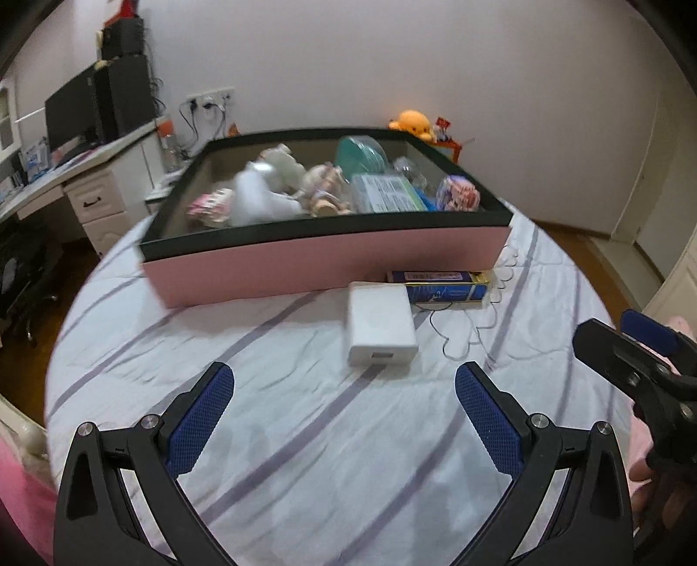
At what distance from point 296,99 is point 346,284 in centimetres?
122.4

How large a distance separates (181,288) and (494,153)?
5.634 feet

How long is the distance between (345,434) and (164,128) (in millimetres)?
1391

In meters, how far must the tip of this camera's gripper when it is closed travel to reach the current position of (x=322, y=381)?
0.027

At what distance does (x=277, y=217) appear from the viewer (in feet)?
0.633

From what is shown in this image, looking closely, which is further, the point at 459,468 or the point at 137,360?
the point at 137,360

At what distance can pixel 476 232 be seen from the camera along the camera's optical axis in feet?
0.605

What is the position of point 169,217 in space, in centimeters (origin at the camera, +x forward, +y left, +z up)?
(18.7, 14.4, 5.8)

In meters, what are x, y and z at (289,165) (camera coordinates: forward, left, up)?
(0.254, 0.054, 0.125)

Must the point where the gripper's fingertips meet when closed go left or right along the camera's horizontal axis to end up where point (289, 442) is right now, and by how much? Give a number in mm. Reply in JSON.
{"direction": "left", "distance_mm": 26}

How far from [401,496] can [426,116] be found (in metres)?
1.477

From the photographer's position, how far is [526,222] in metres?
0.284

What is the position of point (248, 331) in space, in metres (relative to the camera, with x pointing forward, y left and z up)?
(0.166, 0.061, -0.029)

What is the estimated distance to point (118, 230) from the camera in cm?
80.1

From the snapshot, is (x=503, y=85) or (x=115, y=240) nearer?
(x=115, y=240)

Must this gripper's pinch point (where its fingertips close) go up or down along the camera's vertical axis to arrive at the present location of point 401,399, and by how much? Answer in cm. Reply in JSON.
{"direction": "down", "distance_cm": 2.9}

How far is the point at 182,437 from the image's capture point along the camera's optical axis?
6.2 cm

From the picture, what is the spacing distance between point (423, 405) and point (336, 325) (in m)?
0.075

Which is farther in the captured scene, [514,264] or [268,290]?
[514,264]

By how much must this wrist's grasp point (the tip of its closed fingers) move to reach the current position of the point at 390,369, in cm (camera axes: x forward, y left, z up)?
(2.3, -3.0, -1.5)

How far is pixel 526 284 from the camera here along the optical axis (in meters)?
0.205

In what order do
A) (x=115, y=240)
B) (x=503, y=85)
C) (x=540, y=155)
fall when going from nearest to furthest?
1. (x=115, y=240)
2. (x=503, y=85)
3. (x=540, y=155)

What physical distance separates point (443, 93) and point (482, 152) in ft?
1.451

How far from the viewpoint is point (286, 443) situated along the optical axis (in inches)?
4.68

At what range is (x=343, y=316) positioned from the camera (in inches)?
7.07

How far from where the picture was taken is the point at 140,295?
179mm

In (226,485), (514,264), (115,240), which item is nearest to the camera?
(226,485)
